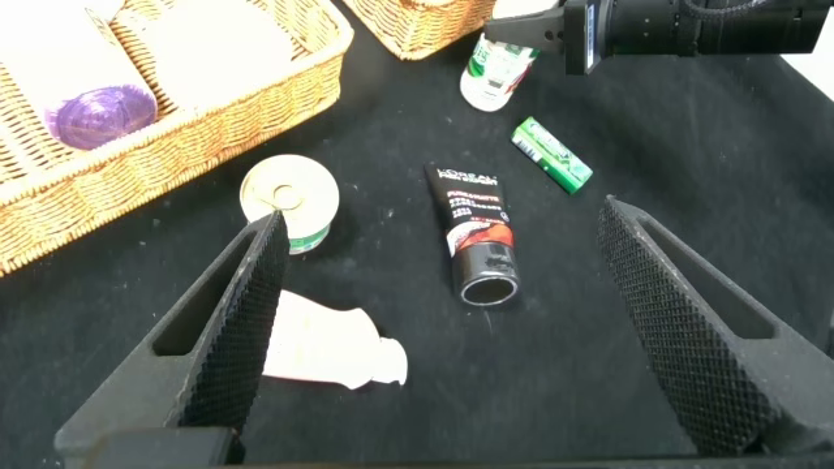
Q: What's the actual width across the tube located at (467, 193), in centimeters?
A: 4.9
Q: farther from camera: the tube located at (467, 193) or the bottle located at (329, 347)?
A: tube
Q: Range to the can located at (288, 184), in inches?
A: 11.5
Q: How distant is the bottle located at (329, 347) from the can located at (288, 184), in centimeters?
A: 11.4
